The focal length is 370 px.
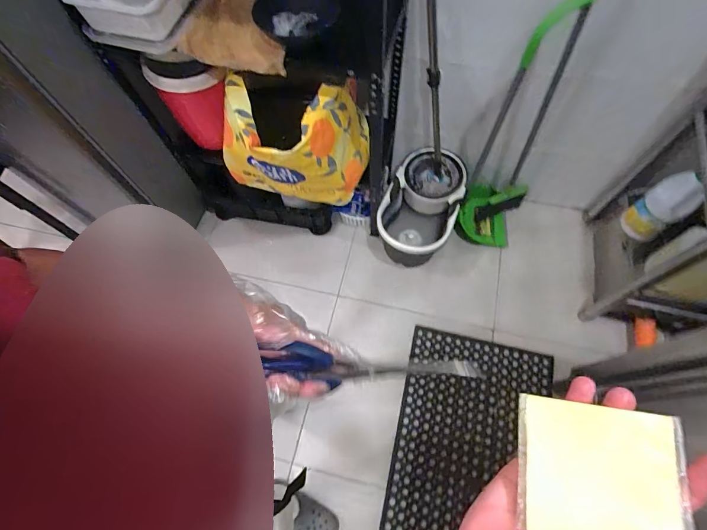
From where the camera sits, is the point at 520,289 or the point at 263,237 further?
the point at 263,237

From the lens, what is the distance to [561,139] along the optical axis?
1.34 m

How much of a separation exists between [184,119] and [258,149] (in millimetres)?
438

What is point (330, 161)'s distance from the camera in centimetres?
100.6

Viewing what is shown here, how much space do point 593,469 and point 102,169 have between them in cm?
133.8

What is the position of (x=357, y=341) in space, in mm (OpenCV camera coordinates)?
(14, 282, 1373)

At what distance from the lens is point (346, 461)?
1.24 meters

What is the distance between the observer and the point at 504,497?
0.26 meters

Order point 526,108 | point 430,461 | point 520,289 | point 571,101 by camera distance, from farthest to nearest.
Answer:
1. point 520,289
2. point 571,101
3. point 526,108
4. point 430,461

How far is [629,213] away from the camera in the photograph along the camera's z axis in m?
1.20

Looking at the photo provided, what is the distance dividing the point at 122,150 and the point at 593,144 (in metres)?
1.62

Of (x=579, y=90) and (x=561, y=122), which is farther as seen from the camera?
(x=561, y=122)

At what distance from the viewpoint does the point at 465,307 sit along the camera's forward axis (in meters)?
1.40

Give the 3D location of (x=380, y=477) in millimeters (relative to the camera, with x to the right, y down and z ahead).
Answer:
(86, 677, 1190)

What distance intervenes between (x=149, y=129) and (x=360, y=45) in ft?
2.45

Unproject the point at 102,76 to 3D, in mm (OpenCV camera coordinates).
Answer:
(-674, -508, 1003)

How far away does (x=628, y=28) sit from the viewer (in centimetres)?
98.5

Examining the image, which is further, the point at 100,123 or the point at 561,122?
the point at 561,122

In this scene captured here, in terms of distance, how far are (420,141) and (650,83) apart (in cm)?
70.5

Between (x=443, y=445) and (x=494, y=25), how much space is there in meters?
1.13

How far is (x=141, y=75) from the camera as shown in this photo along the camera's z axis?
1028 millimetres

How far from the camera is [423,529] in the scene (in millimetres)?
339

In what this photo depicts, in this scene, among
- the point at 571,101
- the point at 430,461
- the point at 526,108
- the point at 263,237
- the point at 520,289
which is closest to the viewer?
the point at 430,461
